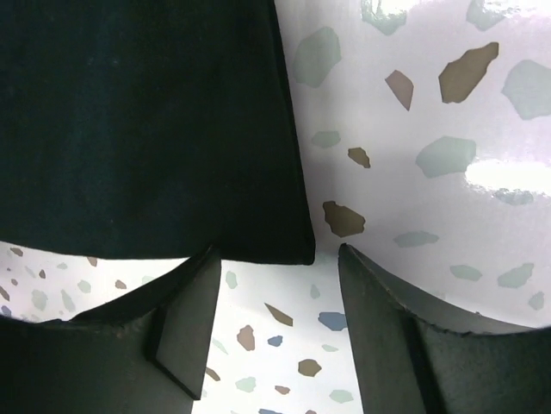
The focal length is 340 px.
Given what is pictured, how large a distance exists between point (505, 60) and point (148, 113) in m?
0.13

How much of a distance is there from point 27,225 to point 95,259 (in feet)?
0.16

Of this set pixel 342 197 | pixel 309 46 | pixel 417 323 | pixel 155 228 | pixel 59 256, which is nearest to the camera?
pixel 417 323

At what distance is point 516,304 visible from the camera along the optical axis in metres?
0.13

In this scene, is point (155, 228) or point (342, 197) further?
point (155, 228)

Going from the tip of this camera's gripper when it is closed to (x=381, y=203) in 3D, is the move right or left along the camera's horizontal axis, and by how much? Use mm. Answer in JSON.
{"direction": "right", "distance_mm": 41}

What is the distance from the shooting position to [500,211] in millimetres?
121

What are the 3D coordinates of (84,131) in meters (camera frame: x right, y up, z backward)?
(-0.096, 0.039, -0.164)

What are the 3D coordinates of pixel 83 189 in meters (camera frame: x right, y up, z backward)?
(-0.106, 0.012, -0.179)

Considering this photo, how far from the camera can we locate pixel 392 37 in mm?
110

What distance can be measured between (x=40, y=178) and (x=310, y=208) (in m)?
0.16

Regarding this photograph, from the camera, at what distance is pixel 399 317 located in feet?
0.24

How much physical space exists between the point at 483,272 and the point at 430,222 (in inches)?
1.16

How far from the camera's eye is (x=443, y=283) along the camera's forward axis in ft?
0.46

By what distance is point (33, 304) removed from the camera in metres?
0.28

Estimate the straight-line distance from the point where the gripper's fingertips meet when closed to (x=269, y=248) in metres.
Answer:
0.006

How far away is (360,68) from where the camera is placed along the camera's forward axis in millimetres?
118

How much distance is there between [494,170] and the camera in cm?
11.6

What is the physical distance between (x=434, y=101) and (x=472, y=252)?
60 mm

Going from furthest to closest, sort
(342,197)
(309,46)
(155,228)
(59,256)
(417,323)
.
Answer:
(59,256) > (155,228) > (342,197) > (309,46) > (417,323)

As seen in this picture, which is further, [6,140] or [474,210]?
[6,140]

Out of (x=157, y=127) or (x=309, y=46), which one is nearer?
(x=309, y=46)

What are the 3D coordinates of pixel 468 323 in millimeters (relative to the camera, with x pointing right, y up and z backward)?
(36, -21, -65)

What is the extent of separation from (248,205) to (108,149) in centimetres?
7.6

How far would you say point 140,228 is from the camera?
176mm

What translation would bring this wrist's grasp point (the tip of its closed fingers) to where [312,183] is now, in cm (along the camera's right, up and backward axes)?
(1.4, 3.0, 0.7)

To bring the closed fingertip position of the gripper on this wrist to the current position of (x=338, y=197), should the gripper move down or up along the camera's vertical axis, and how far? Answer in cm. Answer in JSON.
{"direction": "up", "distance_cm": 2.4}
